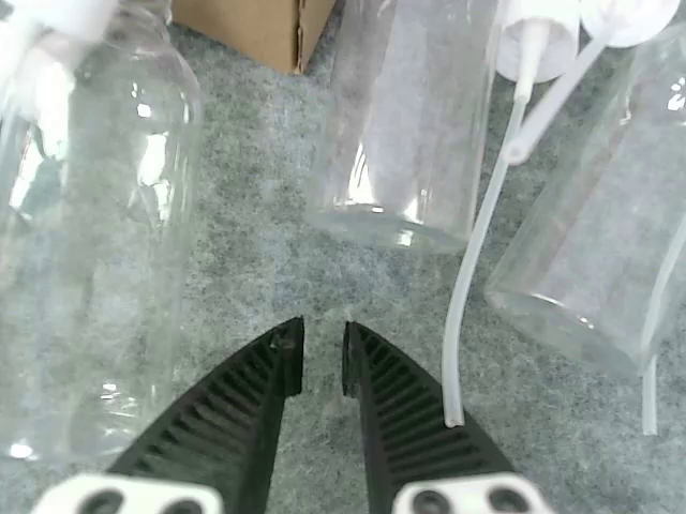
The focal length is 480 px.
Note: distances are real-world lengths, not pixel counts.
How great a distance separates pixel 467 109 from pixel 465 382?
0.084 m

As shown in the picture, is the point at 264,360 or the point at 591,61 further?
the point at 591,61

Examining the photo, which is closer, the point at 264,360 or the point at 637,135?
the point at 264,360

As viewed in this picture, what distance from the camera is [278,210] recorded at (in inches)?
5.65

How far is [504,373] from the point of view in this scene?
14.5 centimetres

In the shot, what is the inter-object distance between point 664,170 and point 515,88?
0.054 metres

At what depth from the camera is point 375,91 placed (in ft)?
0.489

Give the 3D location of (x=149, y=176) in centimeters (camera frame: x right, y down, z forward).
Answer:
(-6.0, -2.4, 14.5)

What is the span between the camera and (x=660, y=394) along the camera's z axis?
0.150 metres

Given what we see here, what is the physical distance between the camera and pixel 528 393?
145mm

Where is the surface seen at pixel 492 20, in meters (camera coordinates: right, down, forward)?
(0.045, -0.076, 0.155)

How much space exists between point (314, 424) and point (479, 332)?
5.6 centimetres

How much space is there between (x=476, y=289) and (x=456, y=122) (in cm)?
5.2

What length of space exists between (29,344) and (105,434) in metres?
0.034

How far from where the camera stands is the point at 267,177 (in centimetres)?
14.7

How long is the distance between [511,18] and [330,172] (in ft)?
0.255

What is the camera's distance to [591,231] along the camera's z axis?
0.152 meters

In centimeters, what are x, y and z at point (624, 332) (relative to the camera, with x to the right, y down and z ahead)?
(8.4, 2.3, 14.9)

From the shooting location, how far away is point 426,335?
5.65 inches

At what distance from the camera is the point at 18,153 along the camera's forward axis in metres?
0.141
